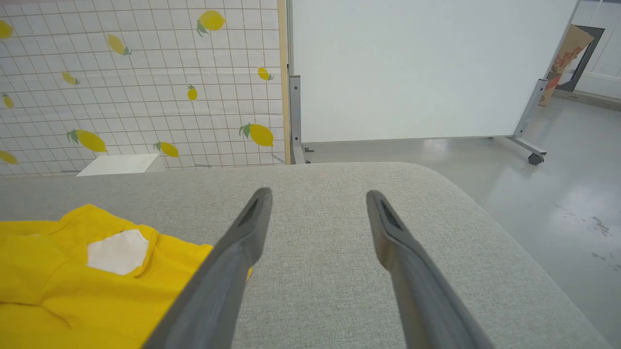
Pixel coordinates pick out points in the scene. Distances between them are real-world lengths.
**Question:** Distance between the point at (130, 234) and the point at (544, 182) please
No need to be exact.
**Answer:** The distance is about 1346 millimetres.

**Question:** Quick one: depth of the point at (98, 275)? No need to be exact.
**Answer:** Around 196 millimetres.

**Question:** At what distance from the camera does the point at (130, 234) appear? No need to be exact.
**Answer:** I'd say 236 millimetres.

